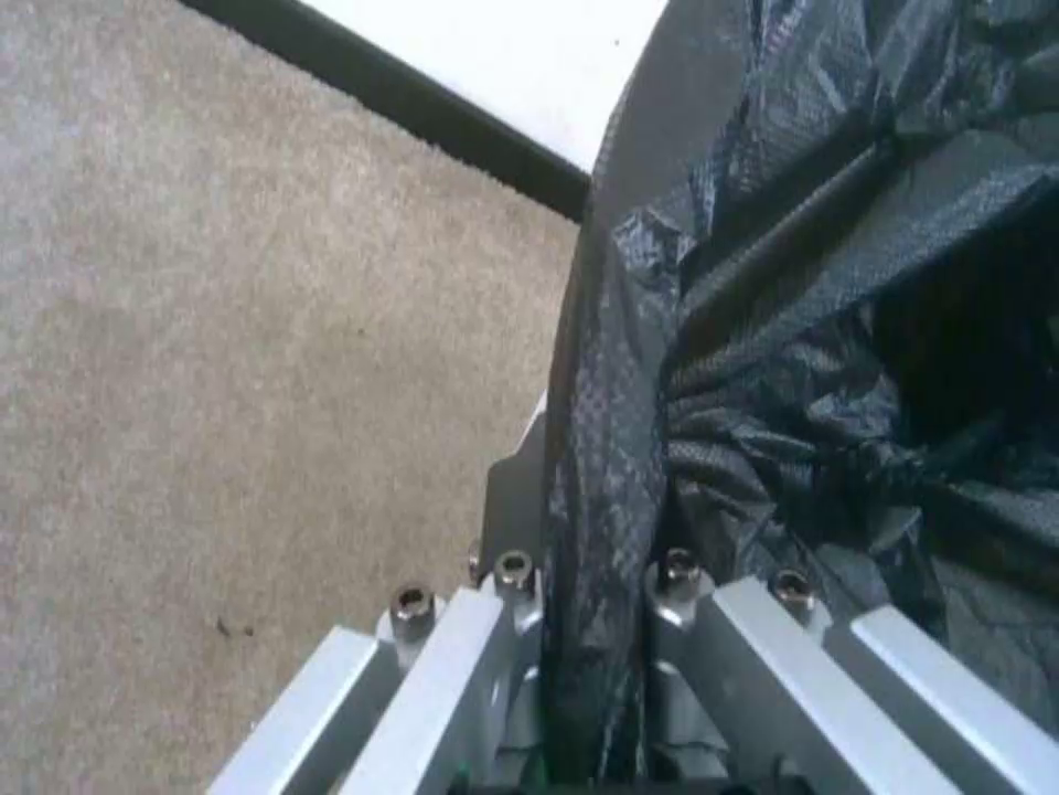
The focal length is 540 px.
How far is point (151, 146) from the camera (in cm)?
45.4
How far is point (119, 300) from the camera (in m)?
0.408
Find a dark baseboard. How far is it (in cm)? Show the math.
Position in the image: (483, 150)
Edges: (379, 112), (406, 65)
Apparent span = sqrt((406 - 379)^2 + (112 - 65)^2) = 54 px
Real span: about 5.3 cm
Distance from the camera = focal length * real span / apparent span = 540 * 5.3 / 54 = 53.0 cm
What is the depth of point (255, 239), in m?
0.469
